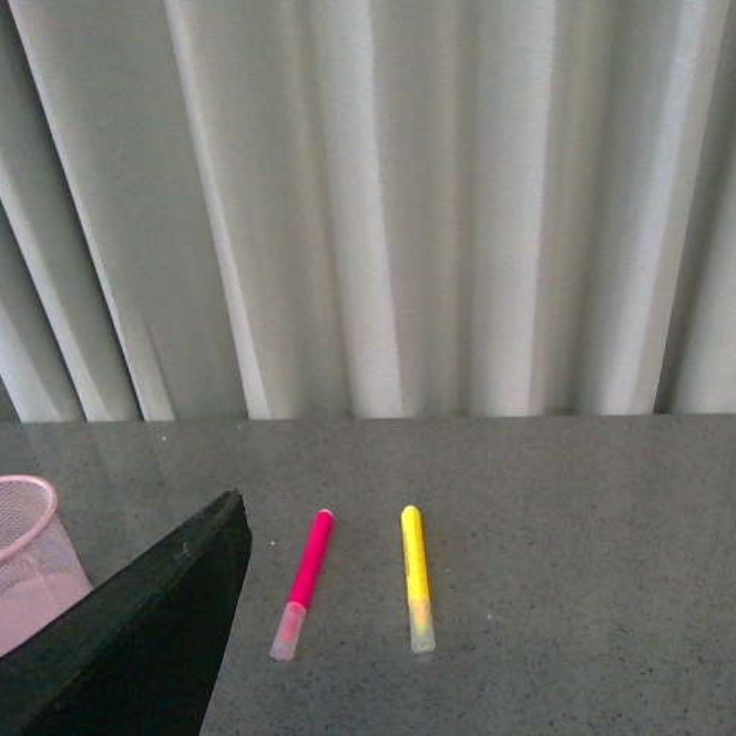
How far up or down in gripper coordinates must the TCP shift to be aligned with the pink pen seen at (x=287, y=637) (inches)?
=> 11.4 in down
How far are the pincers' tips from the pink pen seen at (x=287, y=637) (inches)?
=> 14.4 in
